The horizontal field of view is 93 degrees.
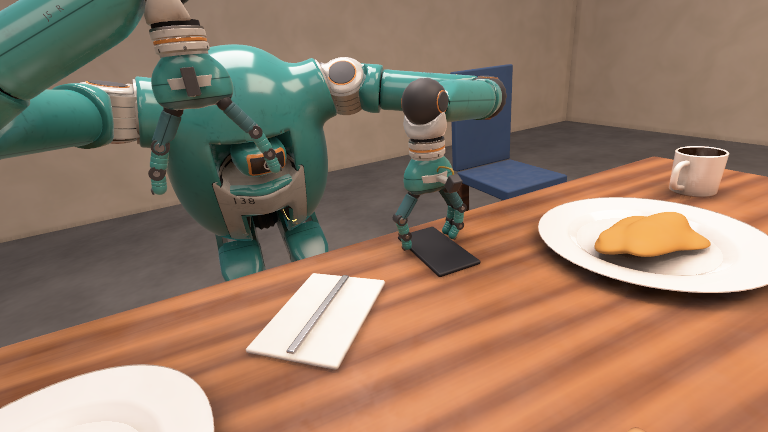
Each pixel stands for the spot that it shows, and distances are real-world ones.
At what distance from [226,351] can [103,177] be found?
340.0 centimetres

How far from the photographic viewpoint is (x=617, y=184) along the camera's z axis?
2.794 ft

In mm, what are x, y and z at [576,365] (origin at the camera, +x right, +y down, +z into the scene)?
(208, 162, 397)

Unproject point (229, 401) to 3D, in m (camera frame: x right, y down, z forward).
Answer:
(-0.169, 0.203, 0.400)

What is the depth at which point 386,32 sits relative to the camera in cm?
362.4

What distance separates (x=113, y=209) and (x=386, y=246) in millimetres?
3415

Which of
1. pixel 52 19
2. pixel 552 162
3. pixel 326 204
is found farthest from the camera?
pixel 552 162

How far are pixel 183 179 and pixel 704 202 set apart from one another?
1.068 m

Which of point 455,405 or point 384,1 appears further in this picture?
point 384,1

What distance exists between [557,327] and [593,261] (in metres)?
0.148

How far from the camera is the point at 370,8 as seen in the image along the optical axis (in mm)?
3489

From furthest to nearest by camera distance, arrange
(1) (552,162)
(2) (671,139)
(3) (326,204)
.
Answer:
1. (2) (671,139)
2. (1) (552,162)
3. (3) (326,204)

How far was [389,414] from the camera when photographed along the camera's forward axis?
1.201 feet

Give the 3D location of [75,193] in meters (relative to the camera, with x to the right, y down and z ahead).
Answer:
(-2.544, -0.186, 3.024)

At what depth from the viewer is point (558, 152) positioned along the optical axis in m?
3.642

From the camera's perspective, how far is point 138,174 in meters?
3.161

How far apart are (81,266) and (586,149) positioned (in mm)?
4286

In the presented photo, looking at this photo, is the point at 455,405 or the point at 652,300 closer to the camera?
the point at 455,405

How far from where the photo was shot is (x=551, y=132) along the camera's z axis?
14.570ft

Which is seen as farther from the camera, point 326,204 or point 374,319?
point 326,204

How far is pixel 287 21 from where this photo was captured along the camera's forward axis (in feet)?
10.637

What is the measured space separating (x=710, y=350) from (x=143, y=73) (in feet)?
12.012

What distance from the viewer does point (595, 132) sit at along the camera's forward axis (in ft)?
13.851
